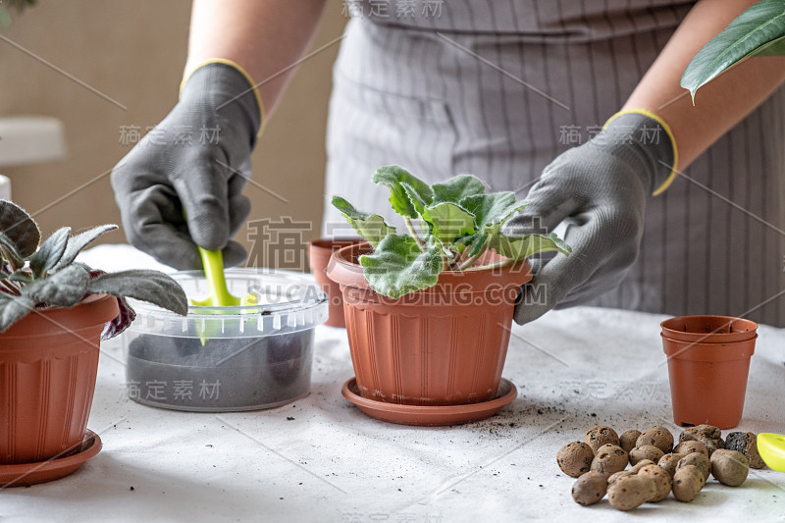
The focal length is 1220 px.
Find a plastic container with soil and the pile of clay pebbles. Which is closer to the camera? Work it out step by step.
Plastic container with soil: at (227, 345), depth ≈ 89.1 cm
Pile of clay pebbles: at (654, 464), depth ≈ 74.4 cm
Comparison: 74.4 < 89.1
Closer to the camera: pile of clay pebbles
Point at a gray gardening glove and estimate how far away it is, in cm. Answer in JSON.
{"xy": [594, 211], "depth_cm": 93.5}
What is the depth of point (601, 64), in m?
1.17
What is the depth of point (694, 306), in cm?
123.5
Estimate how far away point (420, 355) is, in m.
0.85
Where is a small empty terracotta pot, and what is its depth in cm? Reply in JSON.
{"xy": [708, 370], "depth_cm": 84.1}
